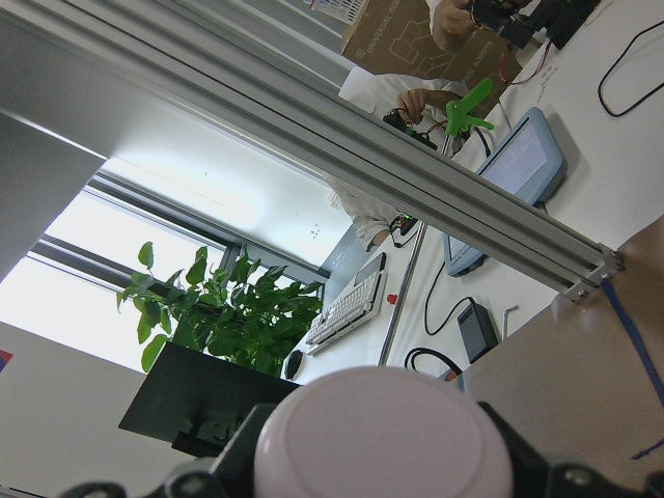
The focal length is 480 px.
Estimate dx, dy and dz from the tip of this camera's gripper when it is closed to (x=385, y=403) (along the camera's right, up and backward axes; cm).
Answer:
(0.1, 1.8, 3.7)

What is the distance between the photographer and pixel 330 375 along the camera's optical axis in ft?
0.436

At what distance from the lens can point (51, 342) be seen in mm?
2542

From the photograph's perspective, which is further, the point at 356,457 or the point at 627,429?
the point at 627,429

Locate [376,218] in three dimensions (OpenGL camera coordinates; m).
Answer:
(0.152, 0.111, -1.747)

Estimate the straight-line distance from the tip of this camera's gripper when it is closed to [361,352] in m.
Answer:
1.071

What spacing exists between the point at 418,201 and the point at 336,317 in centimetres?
94.8

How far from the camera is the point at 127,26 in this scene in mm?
383

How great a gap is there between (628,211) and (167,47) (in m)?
0.589

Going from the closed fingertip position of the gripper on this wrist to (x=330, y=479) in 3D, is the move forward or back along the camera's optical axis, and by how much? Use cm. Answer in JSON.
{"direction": "back", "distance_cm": 5.7}

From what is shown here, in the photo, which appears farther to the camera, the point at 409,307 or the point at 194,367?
the point at 409,307

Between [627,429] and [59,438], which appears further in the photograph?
[59,438]

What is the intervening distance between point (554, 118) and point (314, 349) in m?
0.952

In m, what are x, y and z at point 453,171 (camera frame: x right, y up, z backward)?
(0.113, 0.073, -0.454)

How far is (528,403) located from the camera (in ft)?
1.806

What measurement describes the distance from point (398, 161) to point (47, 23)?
31.4 cm

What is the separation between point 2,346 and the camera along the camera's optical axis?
2407 mm

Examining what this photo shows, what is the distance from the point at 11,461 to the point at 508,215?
248.3 centimetres

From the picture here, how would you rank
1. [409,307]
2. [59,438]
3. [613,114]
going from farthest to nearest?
[59,438]
[409,307]
[613,114]

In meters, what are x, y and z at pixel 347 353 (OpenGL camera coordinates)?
(0.034, -0.280, -1.294)

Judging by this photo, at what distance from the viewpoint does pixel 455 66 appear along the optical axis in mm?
2395

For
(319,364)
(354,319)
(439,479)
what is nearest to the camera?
(439,479)

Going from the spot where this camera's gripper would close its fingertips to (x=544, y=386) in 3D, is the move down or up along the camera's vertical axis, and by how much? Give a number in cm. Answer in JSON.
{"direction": "down", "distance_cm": 9.6}

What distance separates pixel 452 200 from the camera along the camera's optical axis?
1.531 ft

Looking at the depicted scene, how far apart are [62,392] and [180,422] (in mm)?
1600

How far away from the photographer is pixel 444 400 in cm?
12.4

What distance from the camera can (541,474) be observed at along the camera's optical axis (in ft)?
0.362
